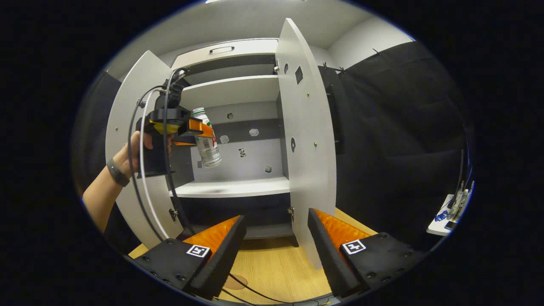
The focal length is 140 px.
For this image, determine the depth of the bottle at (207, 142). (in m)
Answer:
0.348 meters
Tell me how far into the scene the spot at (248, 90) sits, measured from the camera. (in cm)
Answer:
51.4 centimeters
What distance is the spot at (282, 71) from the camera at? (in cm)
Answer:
36.4 centimeters
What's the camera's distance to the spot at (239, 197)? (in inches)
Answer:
29.6 inches
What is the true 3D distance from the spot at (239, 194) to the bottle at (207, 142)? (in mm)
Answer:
220 millimeters
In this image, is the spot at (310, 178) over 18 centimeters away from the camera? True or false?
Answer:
true
